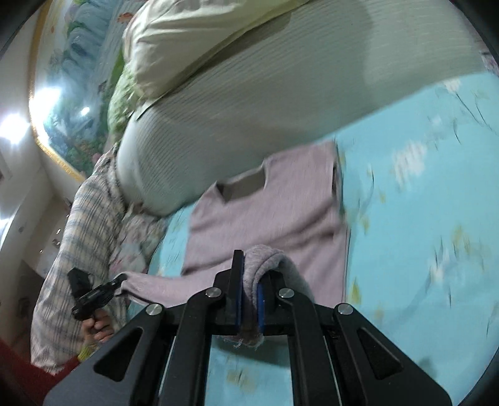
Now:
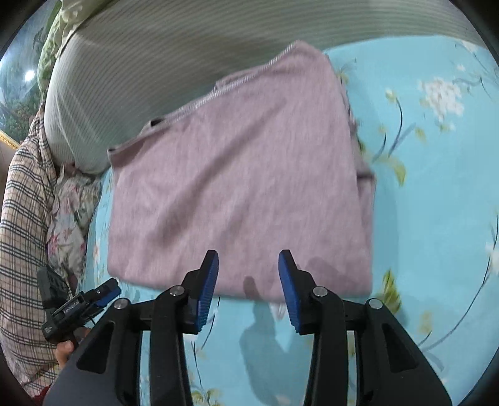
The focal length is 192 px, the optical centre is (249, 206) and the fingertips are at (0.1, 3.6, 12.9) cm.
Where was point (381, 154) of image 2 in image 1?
[357, 214]
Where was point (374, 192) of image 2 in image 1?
[348, 239]
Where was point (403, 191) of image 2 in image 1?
[367, 238]
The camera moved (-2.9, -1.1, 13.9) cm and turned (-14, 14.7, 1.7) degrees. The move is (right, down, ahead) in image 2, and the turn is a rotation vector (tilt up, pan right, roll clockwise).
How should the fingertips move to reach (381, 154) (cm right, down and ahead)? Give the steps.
Same point in image 1: (357, 214)
Lens distortion: too large to triangulate
Estimated depth: about 13.7 cm
Right of the camera: about 11.7 cm
Down from the camera: about -4.6 cm
Offset = (right, down, depth) - fingertips = (11.7, -4.6, 13.7) - (0.1, 3.6, 12.9) = (11.6, -8.2, 0.8) cm
Would closing now pinch that exact spot? no
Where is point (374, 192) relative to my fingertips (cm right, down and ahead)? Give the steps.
Same point in image 1: (348, 239)
Lens distortion: significant, but it mostly cancels in the depth
Without the rotation = (348, 239) rotated by (14, -14.7, -1.7) degrees = (291, 189)
Disparity in x = 291 - 374 = -83 px
Pixels from centre = 291 - 249 = 42 px
Depth = (focal length * move right - pixels from centre * move ahead) / disparity = (192 * (-2.9) - 42 * 13.9) / (-83) = (-556.8 - 583.8) / (-83) = -1140.6 / (-83) = 13.7 cm
Right of the camera: about 10.5 cm
Down from the camera: about -1.2 cm
Offset = (right, down, depth) - fingertips = (10.5, -1.2, 13.7) - (0.1, 3.6, 12.9) = (10.4, -4.8, 0.8) cm
Would closing now pinch that exact spot? no
